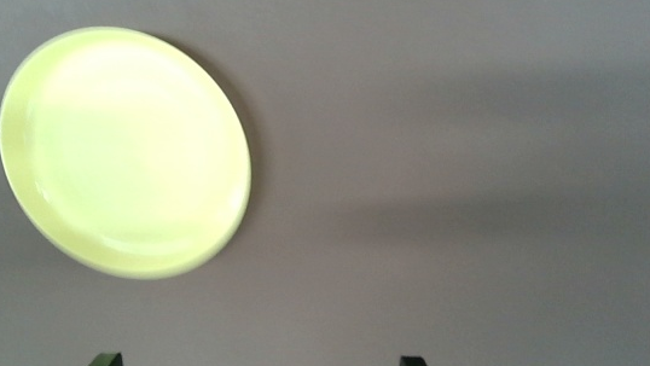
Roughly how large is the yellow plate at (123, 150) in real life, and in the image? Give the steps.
True size ≈ 19.1 cm
Edges: (28, 57), (220, 248)
Size in pixels = sqrt((220 - 28)^2 + (248 - 57)^2) = 271 px
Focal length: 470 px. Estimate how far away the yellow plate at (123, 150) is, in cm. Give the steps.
Distance from the camera = focal length * true size / size in pixels = 470 * 19.1 / 271 = 33.1 cm
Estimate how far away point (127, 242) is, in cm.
37.5
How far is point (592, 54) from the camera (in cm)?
30.7
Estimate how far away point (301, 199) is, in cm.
35.7
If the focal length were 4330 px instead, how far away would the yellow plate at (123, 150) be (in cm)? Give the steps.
Distance from the camera = focal length * true size / size in pixels = 4330 * 19.1 / 271 = 305.2 cm
